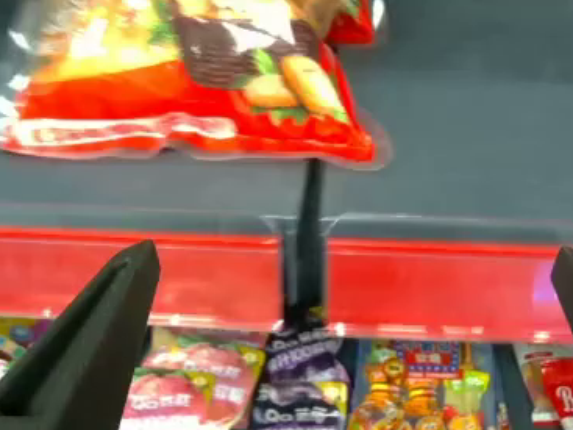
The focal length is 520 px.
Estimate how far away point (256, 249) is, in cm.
18.5
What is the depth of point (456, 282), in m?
0.183
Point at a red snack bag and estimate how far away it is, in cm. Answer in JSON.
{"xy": [189, 88], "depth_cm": 20.5}
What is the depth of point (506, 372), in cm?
51.2
